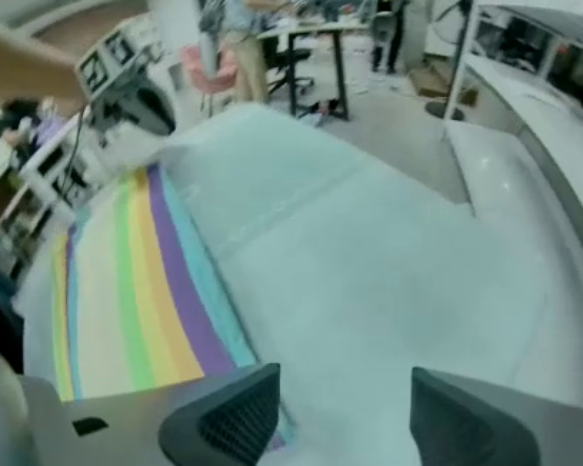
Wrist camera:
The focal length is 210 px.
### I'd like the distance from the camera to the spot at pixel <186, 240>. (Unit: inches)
~9.5 in

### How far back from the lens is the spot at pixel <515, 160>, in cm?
~86.7 cm

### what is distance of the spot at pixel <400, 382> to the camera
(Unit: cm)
~11.0 cm

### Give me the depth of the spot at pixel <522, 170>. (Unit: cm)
~80.7 cm

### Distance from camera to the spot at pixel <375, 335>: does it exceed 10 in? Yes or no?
No

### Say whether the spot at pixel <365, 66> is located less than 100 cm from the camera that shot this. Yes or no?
No

